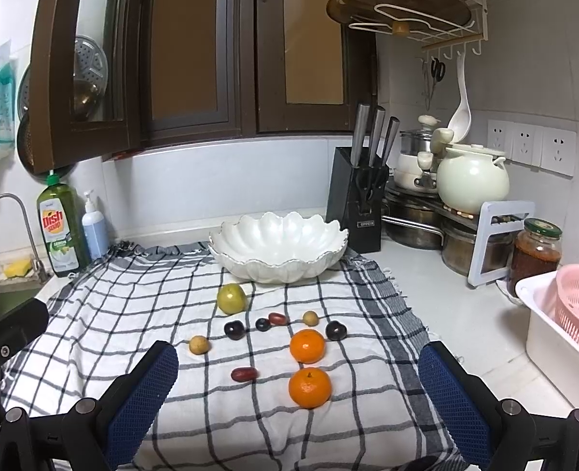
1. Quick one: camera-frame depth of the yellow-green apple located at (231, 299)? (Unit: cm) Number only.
44.2
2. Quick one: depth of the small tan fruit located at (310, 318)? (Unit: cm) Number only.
42.1
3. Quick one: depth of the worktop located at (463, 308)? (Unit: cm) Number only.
43.7
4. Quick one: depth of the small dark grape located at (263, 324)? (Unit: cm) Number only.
41.7
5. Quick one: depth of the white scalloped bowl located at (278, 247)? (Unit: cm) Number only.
68.8
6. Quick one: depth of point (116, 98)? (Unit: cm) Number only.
56.8
